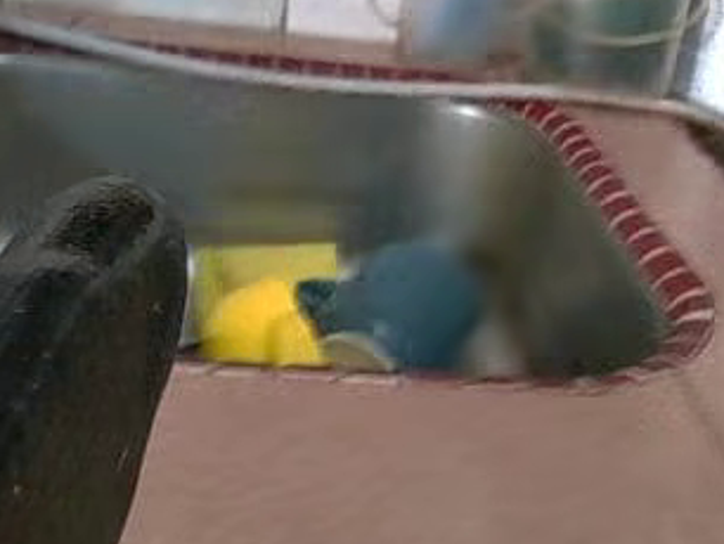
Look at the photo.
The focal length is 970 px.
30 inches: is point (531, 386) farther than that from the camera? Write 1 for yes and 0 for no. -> 0
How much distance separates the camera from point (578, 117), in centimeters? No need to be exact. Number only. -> 56
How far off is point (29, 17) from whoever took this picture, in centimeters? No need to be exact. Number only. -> 61
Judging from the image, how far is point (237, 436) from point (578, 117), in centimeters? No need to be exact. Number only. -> 36
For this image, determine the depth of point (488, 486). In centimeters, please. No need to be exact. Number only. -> 27
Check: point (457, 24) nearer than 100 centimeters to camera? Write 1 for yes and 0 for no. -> 1
